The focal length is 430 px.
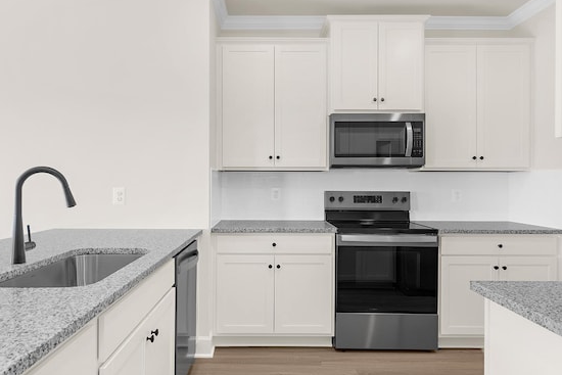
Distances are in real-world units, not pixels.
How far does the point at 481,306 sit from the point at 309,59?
7.26 feet

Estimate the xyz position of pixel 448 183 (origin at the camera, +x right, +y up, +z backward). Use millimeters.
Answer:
(1425, 34, -3675)

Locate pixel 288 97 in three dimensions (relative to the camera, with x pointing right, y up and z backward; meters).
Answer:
(0.06, 0.69, -3.29)

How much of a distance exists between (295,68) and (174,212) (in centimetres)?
142

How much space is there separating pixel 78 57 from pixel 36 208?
108cm

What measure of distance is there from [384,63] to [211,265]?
6.46 ft

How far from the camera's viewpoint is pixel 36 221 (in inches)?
114

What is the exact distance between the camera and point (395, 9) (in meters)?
3.44

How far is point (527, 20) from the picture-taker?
3.48m

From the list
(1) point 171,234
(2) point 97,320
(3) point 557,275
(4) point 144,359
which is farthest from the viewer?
(3) point 557,275

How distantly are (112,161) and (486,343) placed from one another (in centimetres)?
247

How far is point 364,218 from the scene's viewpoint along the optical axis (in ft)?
11.8

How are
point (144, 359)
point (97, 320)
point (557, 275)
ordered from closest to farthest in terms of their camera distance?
point (97, 320), point (144, 359), point (557, 275)

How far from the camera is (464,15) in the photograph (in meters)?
3.62

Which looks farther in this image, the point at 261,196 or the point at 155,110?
the point at 261,196

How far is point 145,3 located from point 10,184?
155 cm

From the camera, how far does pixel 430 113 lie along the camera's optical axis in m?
3.36

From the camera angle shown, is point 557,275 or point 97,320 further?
point 557,275

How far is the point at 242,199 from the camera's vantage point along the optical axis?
3.61m

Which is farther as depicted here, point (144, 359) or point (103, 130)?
point (103, 130)

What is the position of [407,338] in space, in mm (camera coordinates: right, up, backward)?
(898, -1078, -3039)

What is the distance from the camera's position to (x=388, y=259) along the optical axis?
3049 mm

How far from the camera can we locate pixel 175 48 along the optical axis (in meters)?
2.91
